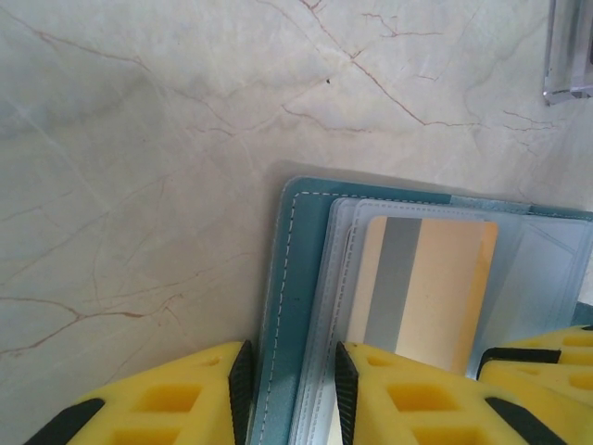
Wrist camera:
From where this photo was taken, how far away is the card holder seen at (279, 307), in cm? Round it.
9 cm
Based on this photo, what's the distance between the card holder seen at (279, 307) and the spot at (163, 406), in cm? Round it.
3 cm
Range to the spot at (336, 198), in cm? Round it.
9 cm
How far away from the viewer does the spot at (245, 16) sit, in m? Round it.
0.07 m
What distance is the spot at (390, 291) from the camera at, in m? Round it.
0.10 m
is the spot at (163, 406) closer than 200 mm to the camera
yes
